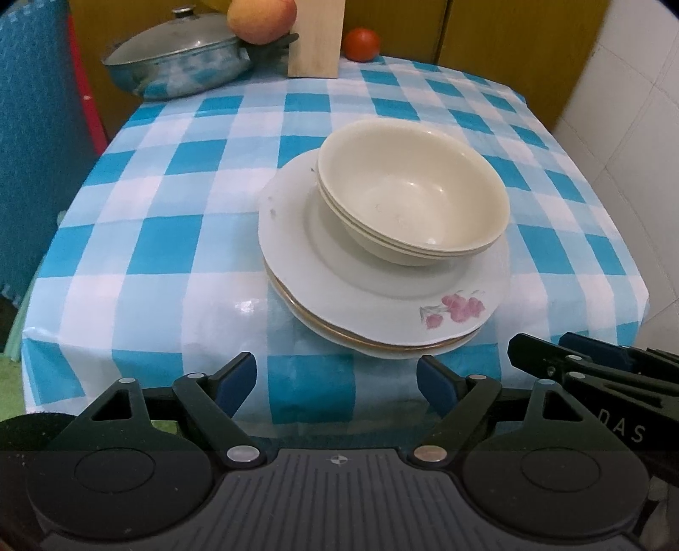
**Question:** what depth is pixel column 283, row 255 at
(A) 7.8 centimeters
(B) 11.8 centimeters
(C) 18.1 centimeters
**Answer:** (C)

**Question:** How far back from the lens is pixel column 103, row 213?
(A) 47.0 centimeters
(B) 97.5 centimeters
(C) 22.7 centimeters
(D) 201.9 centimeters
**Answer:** (C)

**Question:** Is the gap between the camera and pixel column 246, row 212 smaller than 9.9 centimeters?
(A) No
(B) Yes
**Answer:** (A)

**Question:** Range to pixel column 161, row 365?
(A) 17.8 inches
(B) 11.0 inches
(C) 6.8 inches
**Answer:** (C)

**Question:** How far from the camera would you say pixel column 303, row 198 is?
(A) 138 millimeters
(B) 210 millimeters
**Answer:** (B)

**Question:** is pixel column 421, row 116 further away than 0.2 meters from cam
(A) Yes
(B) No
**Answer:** (A)

